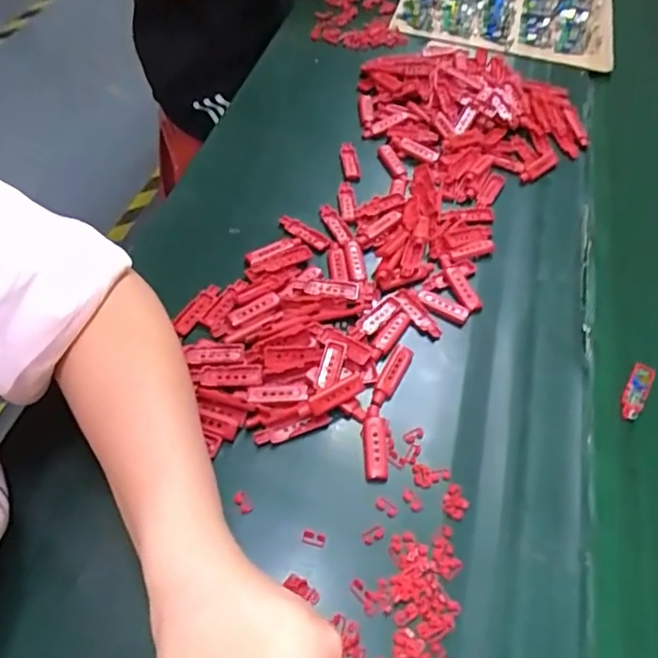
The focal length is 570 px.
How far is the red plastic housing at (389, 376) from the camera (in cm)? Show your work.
Edge pixels: (406, 346), (375, 405)
True size ≈ 5.2 cm
Apparent size = √((406 − 375)² + (405 − 346)²) = 67 px
Distance = focal length × true size / apparent size = 570 × 5.2 / 67 = 44.2 cm
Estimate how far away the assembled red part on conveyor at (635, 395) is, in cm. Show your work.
Edge pixels: (647, 365), (624, 420)
True size ≈ 4.7 cm
Apparent size = √((647 − 624)² + (420 − 365)²) = 60 px
Distance = focal length × true size / apparent size = 570 × 4.7 / 60 = 44.6 cm
